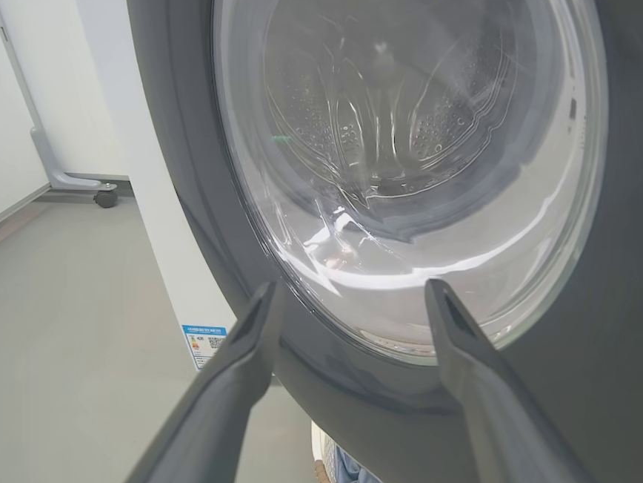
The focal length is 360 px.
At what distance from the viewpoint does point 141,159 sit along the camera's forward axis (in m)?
0.377

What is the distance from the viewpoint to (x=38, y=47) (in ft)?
2.768

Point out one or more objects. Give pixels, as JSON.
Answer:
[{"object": "blue label", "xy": [206, 343]}]

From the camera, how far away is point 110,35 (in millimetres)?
310

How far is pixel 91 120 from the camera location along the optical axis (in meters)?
0.936

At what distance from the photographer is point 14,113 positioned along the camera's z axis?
0.916 m

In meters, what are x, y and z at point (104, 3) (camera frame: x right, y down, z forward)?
(-0.178, -0.195, 0.293)

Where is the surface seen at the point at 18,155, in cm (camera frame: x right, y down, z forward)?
(-77.5, -22.0, 94.8)

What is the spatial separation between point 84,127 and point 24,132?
155 millimetres

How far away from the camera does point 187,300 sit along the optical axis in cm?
47.1

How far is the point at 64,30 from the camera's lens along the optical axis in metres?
0.810

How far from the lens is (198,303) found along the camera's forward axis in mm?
476
